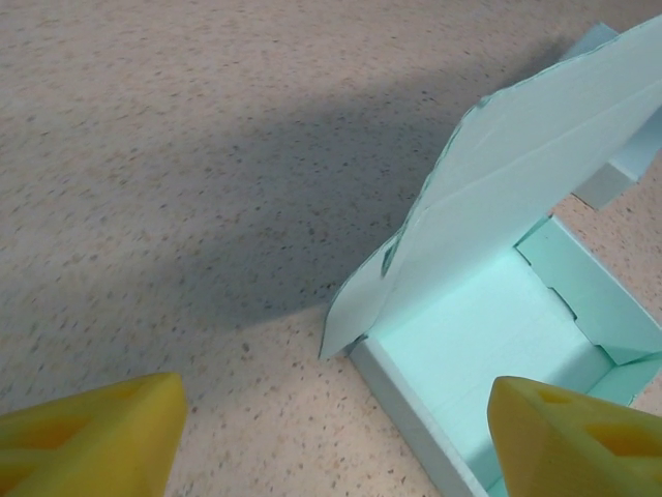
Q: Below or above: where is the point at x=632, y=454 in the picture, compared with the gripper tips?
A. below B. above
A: A
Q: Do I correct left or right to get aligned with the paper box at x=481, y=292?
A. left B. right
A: B
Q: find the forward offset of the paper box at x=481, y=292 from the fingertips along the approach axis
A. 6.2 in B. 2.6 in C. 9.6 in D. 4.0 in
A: A
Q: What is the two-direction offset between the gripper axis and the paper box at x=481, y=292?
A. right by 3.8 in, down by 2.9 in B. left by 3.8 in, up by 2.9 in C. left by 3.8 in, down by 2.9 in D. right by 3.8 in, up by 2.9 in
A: A
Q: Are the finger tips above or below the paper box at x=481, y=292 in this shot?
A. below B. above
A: A
